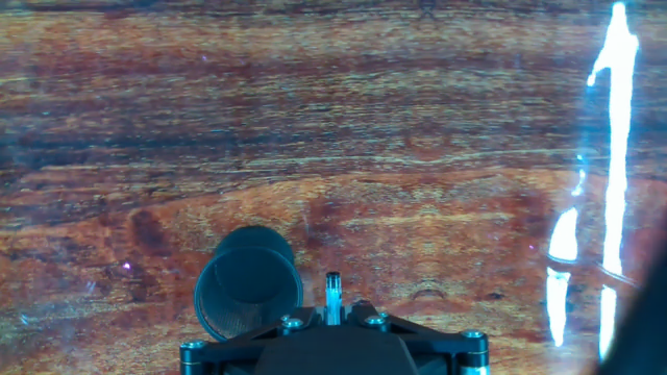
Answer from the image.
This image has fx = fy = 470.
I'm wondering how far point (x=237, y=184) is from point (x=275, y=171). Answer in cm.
4.2 centimeters
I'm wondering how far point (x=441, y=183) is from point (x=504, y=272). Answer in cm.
12.5 centimeters
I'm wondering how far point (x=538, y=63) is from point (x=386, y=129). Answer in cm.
17.5 centimeters
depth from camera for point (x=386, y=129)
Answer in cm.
49.2 centimeters
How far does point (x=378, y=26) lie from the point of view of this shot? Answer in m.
0.476 meters
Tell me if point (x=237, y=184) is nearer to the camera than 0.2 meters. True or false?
False
